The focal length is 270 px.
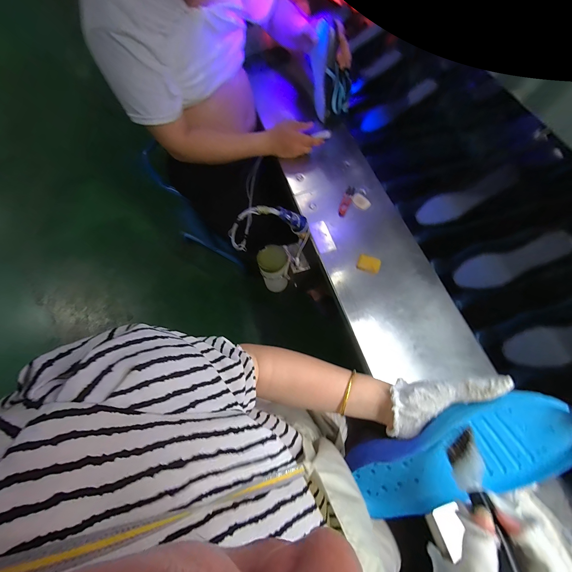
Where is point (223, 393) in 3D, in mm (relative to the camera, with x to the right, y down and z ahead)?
(-47, 80, 199)

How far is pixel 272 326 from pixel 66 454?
3.917ft

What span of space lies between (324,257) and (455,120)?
0.722 metres

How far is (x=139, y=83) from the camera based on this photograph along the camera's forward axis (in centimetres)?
59.4

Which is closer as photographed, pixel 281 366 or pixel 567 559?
pixel 281 366

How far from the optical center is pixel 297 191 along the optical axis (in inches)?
28.98

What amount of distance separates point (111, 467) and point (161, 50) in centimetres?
76.9

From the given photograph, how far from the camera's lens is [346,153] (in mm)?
797

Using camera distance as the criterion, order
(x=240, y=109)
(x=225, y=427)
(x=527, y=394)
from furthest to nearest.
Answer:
(x=240, y=109) > (x=527, y=394) > (x=225, y=427)

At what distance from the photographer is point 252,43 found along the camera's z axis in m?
1.111

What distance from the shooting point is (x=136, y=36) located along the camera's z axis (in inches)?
21.46

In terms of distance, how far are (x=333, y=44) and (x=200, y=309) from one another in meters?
1.213

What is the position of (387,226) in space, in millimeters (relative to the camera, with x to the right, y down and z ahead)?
(253, -148, 666)

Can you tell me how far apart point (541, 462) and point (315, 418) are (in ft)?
0.986

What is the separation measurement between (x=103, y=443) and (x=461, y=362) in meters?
0.593

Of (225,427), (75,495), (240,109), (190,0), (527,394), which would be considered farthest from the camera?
(240,109)

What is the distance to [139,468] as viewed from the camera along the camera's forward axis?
0.131m

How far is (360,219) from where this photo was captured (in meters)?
0.685

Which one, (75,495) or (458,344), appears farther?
(458,344)

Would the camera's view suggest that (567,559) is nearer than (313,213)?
Yes

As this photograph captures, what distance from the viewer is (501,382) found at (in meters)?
0.273

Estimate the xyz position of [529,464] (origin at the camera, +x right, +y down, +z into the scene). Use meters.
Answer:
(0.255, 0.187, 0.279)

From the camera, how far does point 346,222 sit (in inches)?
26.96
